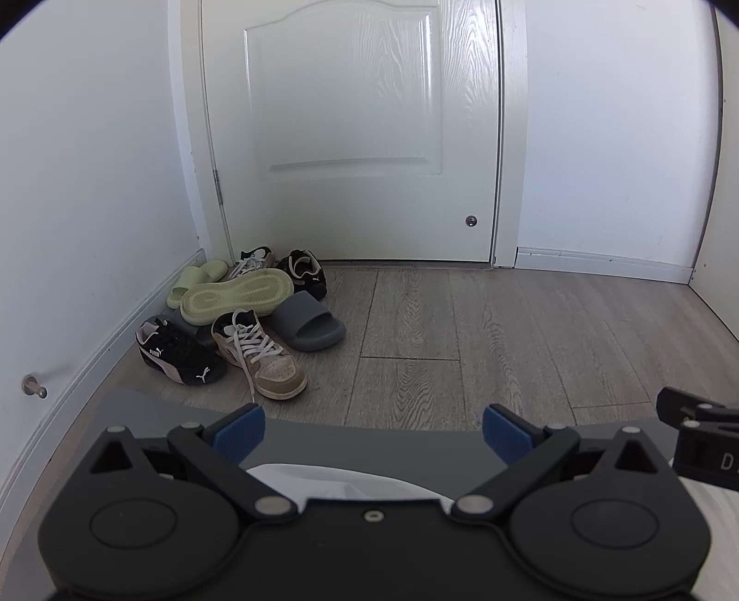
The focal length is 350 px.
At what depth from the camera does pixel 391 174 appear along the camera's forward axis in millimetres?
855

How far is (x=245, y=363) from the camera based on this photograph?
0.580m

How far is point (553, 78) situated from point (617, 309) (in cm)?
63.5

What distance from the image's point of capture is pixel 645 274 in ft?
2.940

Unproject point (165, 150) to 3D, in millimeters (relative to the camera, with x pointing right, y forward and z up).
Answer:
(-619, 784, 494)

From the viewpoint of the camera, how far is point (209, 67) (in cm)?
69.5

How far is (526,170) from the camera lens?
80.0cm

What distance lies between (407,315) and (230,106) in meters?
0.757

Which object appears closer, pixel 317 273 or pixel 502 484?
pixel 502 484

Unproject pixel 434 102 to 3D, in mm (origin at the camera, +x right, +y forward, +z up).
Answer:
(144, 733, 541)

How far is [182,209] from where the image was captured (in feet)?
3.000

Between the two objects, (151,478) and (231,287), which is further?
(231,287)

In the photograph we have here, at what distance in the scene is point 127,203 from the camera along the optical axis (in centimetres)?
67.5

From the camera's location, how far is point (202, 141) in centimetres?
82.4

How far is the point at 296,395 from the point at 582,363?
1.873ft

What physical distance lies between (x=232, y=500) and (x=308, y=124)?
36.64 inches

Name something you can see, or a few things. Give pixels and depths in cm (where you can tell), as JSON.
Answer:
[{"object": "grey slide", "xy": [308, 322], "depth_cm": 69.4}, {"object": "tan high-top sneaker", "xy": [262, 354], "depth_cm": 59.1}, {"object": "black sneaker", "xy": [178, 352], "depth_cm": 61.3}, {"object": "pale green slide", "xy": [236, 294], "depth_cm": 71.7}, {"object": "white door", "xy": [352, 130], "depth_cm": 79.8}, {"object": "white wall", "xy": [84, 195]}]

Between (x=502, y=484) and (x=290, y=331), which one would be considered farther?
(x=290, y=331)
